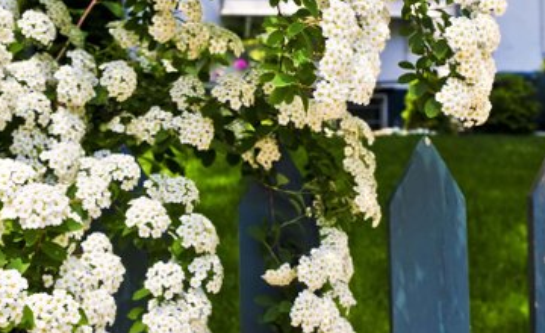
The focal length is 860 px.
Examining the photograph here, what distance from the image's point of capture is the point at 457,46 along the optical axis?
4.66 ft

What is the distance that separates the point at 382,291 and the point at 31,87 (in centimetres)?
216

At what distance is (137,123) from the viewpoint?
5.08 ft

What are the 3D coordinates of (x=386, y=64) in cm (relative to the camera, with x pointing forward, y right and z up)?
(1022, 136, 122)

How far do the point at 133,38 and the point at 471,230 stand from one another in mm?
2870

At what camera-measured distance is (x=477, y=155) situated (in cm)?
660

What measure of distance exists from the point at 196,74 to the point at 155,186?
274mm

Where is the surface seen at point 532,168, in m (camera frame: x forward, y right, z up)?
(5.98, 1.81, -0.02)

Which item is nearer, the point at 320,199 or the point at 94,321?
the point at 94,321

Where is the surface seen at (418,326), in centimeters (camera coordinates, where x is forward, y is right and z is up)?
(166, 28, -30)

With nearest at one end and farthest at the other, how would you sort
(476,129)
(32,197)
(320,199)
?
(32,197), (320,199), (476,129)

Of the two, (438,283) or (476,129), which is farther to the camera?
(476,129)

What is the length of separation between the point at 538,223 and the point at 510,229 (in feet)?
8.77

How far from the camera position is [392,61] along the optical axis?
33.4 feet

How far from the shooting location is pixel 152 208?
1378 mm

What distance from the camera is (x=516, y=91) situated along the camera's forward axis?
8929mm

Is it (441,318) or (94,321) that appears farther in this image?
(441,318)

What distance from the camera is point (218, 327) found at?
3.02 meters

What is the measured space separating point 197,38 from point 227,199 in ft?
9.58

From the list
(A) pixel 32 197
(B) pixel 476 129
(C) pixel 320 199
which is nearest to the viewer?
(A) pixel 32 197

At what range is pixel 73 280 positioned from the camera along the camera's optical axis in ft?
4.30

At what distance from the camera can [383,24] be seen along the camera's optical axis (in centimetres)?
140

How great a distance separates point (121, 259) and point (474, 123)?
0.69m
